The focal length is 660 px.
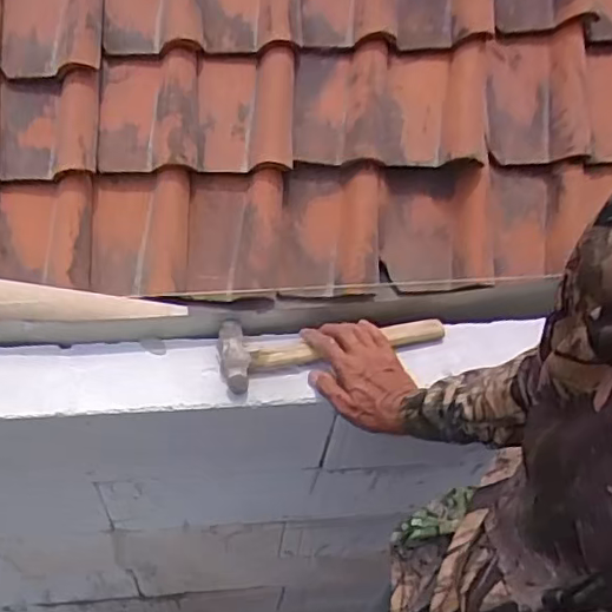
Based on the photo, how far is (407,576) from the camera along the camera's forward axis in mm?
601

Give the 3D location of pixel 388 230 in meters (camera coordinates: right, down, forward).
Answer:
(0.148, -0.134, 1.267)

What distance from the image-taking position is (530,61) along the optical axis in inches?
50.85

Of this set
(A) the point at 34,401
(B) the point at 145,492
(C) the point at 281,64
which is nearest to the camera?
(A) the point at 34,401

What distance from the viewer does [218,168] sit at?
125.2cm

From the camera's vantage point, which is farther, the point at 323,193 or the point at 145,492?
the point at 323,193

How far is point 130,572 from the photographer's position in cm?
120.0

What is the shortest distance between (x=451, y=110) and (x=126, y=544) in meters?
0.968

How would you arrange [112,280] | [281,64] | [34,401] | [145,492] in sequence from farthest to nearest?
[281,64] > [112,280] > [145,492] > [34,401]

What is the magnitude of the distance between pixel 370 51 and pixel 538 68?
29.8 cm

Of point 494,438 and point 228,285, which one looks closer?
point 494,438

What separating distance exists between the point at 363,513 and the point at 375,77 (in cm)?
77.3

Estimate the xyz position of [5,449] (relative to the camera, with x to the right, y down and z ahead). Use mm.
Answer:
(-379, 180, 781)

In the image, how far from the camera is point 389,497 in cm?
104.7

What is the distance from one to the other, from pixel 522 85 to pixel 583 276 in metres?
1.073

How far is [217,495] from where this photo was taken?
97.5 centimetres

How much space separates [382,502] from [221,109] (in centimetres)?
77.8

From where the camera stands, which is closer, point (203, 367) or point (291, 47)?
point (203, 367)

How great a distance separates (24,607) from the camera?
1.330 m

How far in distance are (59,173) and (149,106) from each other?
0.212 meters

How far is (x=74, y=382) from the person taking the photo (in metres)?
0.752

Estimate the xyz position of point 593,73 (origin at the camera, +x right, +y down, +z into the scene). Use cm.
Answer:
(49.4, -39.6, 127.6)

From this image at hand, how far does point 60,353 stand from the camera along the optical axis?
77.6 cm
